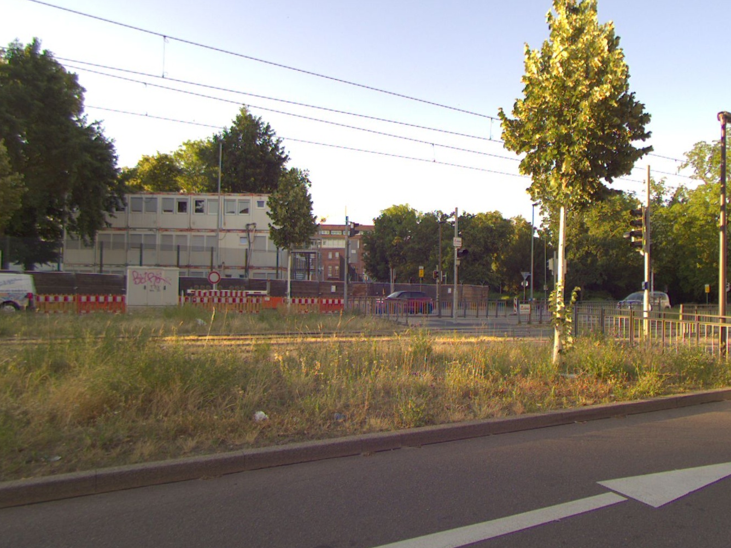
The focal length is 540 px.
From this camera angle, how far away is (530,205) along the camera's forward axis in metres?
43.5

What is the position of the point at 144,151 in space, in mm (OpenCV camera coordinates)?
(-26756, -14263, 66526)

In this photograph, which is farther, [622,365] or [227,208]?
[227,208]

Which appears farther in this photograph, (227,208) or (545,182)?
(227,208)

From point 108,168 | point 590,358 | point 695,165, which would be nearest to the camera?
point 590,358

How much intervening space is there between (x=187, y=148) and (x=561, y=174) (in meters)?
64.4

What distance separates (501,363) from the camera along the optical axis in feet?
26.9

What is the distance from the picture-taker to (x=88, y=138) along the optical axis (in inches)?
1406

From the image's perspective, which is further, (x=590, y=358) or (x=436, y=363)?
(x=436, y=363)

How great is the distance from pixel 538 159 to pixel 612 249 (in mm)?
60651

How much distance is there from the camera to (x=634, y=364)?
8.16 m

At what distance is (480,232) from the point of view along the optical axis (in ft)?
169

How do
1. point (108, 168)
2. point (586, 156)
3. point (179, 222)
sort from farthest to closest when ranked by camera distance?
point (179, 222), point (108, 168), point (586, 156)

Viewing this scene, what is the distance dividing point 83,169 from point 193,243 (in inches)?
441

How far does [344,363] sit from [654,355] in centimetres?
485

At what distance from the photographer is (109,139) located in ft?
127

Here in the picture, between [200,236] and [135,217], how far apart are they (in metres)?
5.33

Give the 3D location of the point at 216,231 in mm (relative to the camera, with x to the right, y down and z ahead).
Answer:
(-11797, -3227, 43295)

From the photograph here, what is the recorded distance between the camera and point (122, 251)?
4336 centimetres

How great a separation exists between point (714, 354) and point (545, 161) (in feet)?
14.9

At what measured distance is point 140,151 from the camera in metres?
65.8

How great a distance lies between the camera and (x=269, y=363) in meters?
8.05

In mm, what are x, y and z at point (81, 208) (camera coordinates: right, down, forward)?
(-18627, -4106, 36312)
